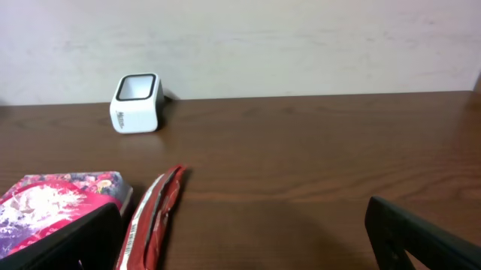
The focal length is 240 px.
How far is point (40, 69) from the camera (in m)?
0.584
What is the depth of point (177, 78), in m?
0.588
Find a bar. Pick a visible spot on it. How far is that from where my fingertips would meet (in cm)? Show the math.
Where the fingertips would meet: at (237, 223), depth ~ 9.5 cm
Bar: at (154, 217), depth ~ 26.4 cm
Forward = object depth - fingertip depth = 26.4 - 9.5 = 16.9 cm
Right of the fingertips ~ -9.1 cm
Down from the fingertips ~ 5.6 cm
Straight-line distance = sqrt(forward**2 + right**2 + down**2) = sqrt(16.9**2 + (-9.1)**2 + 5.6**2) = 20.0 cm
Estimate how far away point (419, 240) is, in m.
0.068
